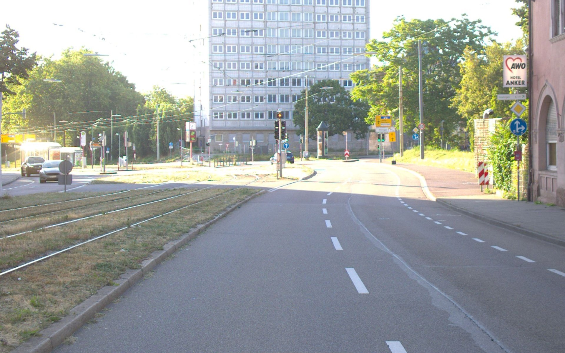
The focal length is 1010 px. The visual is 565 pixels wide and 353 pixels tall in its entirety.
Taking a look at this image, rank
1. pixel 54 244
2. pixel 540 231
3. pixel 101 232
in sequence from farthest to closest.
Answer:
pixel 540 231
pixel 101 232
pixel 54 244

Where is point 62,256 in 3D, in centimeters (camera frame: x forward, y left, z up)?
(1470, 318, -120)

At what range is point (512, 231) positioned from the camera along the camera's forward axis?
24.0m

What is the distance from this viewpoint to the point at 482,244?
66.1ft

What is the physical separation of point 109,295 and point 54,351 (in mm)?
2908

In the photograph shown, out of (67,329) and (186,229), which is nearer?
(67,329)

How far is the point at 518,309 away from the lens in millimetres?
10852

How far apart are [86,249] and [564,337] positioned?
27.2 ft

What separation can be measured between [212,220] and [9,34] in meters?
14.0

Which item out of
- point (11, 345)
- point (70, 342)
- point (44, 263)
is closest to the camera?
point (11, 345)

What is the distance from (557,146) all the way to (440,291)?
23.3 metres

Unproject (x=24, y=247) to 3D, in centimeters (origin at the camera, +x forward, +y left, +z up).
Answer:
(1533, 389, -113)

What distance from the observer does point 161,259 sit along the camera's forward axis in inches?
585

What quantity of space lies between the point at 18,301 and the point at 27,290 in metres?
0.80

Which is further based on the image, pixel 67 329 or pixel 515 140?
pixel 515 140

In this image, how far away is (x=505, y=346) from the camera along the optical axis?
8.59m

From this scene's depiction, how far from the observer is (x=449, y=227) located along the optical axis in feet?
83.7

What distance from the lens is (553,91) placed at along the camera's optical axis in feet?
108

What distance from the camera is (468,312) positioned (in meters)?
10.6

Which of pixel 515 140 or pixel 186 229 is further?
pixel 515 140

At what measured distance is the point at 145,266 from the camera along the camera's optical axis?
1358cm

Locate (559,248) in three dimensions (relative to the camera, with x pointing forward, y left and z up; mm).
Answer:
(19255, -5333, -1427)

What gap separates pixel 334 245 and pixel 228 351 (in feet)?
35.9
